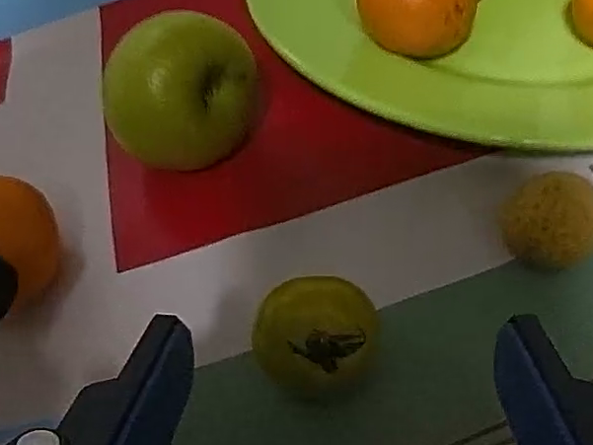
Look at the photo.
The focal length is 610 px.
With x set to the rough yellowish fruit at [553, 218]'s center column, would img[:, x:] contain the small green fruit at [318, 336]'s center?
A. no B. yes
A
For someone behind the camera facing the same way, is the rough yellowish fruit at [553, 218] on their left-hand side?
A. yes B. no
B
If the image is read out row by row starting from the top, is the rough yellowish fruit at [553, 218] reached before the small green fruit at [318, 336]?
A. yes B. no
A
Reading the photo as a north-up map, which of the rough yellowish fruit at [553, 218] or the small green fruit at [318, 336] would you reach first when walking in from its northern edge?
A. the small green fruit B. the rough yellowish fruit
B
